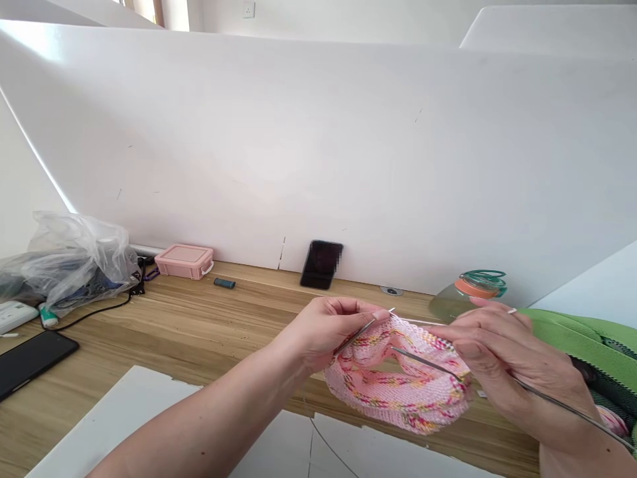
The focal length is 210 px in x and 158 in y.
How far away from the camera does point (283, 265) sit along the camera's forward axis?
0.59 m

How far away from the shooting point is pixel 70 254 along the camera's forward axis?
34.0cm

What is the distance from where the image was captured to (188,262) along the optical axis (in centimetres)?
44.9

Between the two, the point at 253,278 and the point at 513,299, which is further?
the point at 513,299

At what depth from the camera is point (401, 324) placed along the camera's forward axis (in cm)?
22.9

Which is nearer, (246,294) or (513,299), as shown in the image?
(246,294)

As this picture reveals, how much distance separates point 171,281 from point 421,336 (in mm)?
512

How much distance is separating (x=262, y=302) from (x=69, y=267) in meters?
0.40

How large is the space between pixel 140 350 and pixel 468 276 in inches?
25.60

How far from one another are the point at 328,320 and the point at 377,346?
2.84 inches

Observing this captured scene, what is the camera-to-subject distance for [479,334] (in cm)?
19.6

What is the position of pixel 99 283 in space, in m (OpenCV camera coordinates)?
(-0.437, 0.119, 0.341)

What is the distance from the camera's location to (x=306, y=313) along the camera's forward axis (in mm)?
222

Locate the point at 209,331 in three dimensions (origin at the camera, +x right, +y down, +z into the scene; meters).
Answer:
(-0.206, 0.233, 0.361)

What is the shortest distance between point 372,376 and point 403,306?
0.31m

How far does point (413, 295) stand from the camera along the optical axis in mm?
621

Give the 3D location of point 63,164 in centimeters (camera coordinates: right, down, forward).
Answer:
(-70.9, -27.9, 46.2)

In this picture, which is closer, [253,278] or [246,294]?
[246,294]

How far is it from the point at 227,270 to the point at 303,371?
1.394 ft

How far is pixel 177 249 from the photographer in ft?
1.56

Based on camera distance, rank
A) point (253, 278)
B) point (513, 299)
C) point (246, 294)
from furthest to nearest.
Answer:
1. point (513, 299)
2. point (253, 278)
3. point (246, 294)

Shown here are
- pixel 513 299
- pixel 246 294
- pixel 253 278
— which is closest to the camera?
pixel 246 294

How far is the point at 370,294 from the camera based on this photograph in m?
0.57
